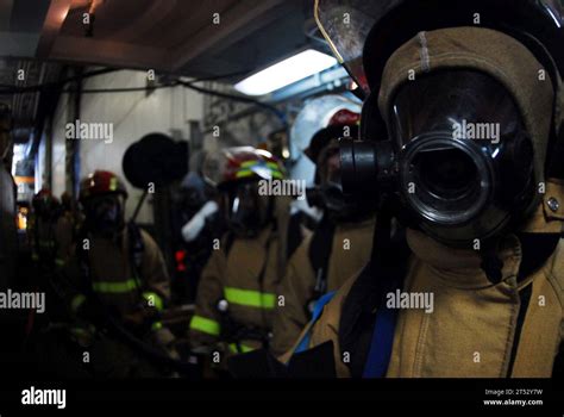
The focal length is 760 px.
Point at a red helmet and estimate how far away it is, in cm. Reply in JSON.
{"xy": [243, 166], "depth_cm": 248.5}
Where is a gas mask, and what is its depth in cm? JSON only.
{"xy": [455, 157], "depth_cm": 115.9}
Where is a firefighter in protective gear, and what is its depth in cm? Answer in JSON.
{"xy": [326, 241], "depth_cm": 198.2}
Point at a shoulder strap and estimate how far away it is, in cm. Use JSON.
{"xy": [374, 299], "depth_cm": 126.5}
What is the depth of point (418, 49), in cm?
120.1
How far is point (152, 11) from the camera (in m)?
1.265
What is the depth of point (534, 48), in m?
1.208
